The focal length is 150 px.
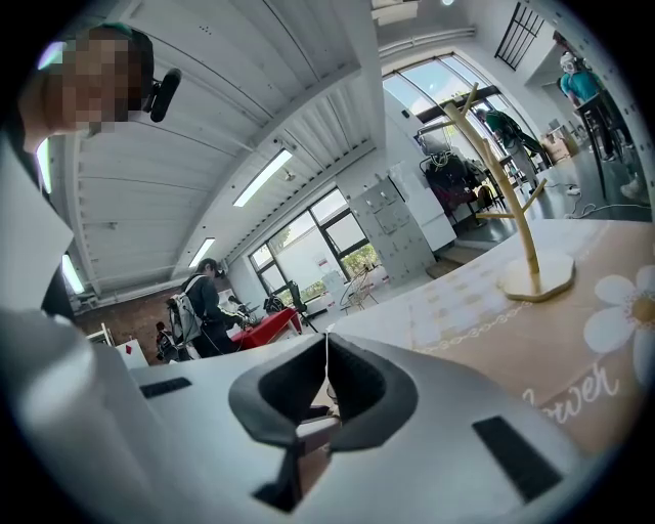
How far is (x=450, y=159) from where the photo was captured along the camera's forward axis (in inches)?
71.50

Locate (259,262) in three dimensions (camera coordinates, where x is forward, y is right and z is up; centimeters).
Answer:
(416.0, -186.7, -9.6)

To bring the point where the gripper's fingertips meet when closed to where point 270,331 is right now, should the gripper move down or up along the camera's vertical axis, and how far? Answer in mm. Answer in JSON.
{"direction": "down", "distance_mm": 628}

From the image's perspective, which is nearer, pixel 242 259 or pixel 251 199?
pixel 251 199

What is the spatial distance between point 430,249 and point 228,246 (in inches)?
191.71

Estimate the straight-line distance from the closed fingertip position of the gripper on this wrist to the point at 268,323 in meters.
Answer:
1.488

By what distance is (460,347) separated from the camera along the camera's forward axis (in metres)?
0.170

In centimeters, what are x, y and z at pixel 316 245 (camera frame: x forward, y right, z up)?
(381.0, -22.3, 34.8)

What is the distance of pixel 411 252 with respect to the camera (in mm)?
2517

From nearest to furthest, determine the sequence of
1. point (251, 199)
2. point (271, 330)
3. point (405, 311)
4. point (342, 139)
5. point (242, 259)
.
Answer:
point (405, 311) → point (271, 330) → point (342, 139) → point (251, 199) → point (242, 259)

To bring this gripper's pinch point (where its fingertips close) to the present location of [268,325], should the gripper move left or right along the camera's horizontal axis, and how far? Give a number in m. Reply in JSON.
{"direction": "left", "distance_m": 0.534}

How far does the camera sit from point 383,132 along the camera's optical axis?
232.3cm

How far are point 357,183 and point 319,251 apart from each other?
1801 mm

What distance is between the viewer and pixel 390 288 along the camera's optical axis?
2.787 m

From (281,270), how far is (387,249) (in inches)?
108.23

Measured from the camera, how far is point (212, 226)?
9.163ft

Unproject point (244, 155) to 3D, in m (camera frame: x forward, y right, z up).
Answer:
(1.654, -1.062, 1.357)

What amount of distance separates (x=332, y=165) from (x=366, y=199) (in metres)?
1.241

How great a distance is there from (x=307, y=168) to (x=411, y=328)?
3.274 meters

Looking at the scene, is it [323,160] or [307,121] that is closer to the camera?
[307,121]

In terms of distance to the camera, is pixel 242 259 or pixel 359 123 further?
pixel 242 259

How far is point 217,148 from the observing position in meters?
1.433

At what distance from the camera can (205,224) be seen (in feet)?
8.478

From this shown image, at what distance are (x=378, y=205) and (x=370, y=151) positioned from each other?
1.393 m

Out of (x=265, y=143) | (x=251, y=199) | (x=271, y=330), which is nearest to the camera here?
(x=271, y=330)

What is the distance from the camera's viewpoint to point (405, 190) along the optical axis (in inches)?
94.82

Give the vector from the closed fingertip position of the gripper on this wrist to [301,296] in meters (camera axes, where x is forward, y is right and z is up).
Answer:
(4.020, -0.657, -0.964)
